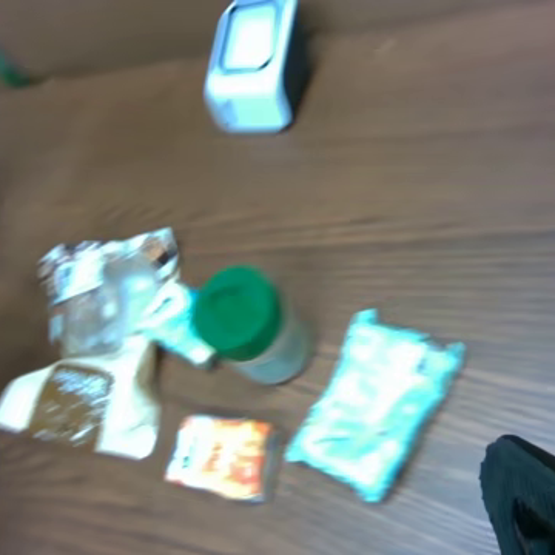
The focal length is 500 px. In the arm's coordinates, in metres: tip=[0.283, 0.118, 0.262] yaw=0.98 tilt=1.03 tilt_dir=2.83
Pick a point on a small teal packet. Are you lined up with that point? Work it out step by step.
Small teal packet: at (355, 438)
Where the gripper would land if lowered vertically: (433, 536)
Error right in the picture ≈ -0.036 m
Error up in the picture ≈ 0.058 m
Picture right, in the arm's axes = (cos(yaw), sin(yaw)) = (cos(0.98), sin(0.98)) = (0.557, 0.830)
Picture up, in the arm's axes = (-sin(yaw), cos(yaw)) = (-0.830, 0.557)
Move = error right * picture right + error up * picture up = -0.036 * (0.557, 0.830) + 0.058 * (-0.830, 0.557) = (-0.068, 0.002) m
New position = tip + move = (0.283, 0.118) + (-0.068, 0.002) = (0.215, 0.120) m
Distance to move = sqrt((-0.068)^2 + 0.002^2) = 0.068 m
Lined up (within 0.02 m)? 0.068 >= 0.02, so no
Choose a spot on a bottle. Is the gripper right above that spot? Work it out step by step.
Bottle: at (245, 322)
Where the gripper would land if lowered vertically: (433, 536)
Error right in the picture ≈ -0.090 m
Error up in the picture ≈ 0.127 m
Picture right, in the arm's axes = (cos(yaw), sin(yaw)) = (cos(0.98), sin(0.98)) = (0.557, 0.830)
Picture up, in the arm's axes = (-sin(yaw), cos(yaw)) = (-0.830, 0.557)
Move = error right * picture right + error up * picture up = -0.090 * (0.557, 0.830) + 0.127 * (-0.830, 0.557) = (-0.156, -0.004) m
New position = tip + move = (0.283, 0.118) + (-0.156, -0.004) = (0.127, 0.114) m
Distance to move = sqrt((-0.156)^2 + (-0.004)^2) = 0.156 m
Lined up (within 0.02 m)? 0.156 >= 0.02, so no
